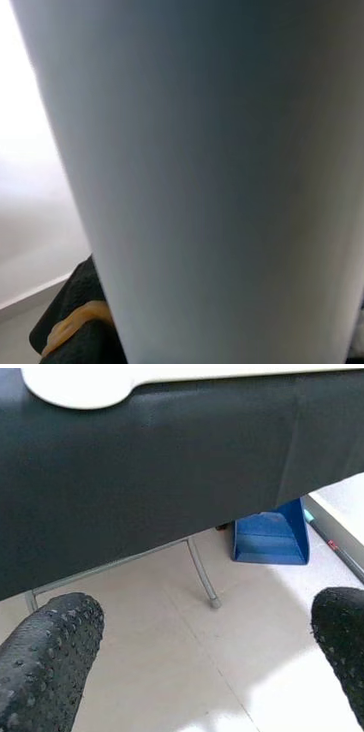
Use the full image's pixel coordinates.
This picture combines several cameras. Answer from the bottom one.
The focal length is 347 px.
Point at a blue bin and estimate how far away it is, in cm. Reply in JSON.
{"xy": [271, 534], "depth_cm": 101.3}
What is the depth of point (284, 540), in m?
1.004
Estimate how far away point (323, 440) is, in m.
0.353
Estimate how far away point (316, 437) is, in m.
0.343
